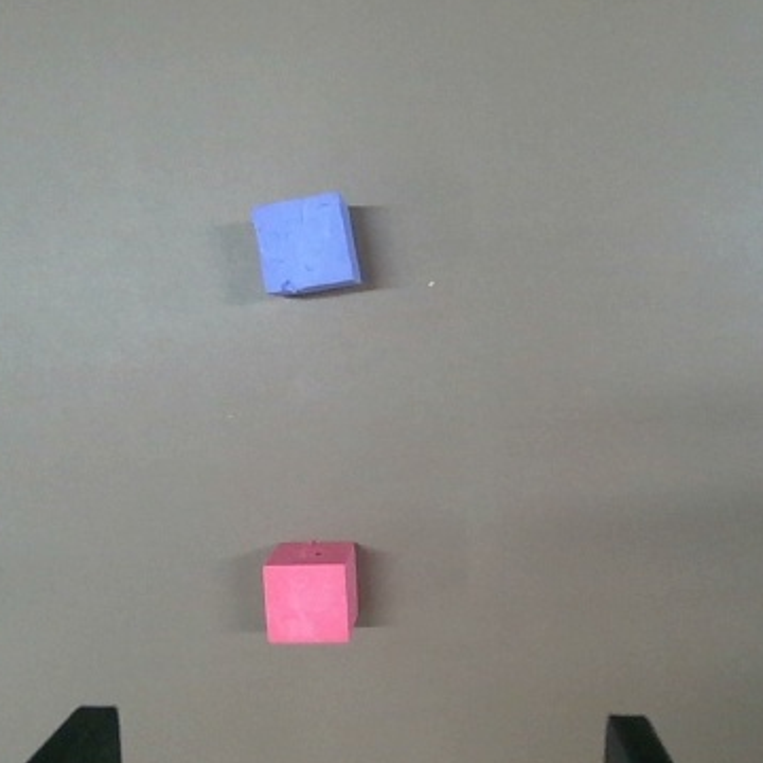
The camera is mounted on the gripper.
**Question:** Jaw opening for the red-pink cube @ (308, 577) in centimetres?
**Answer:** 6.7

**Question:** In the real world, how wide is the purple-blue cube @ (308, 255) in centimetres?
**Answer:** 6.5

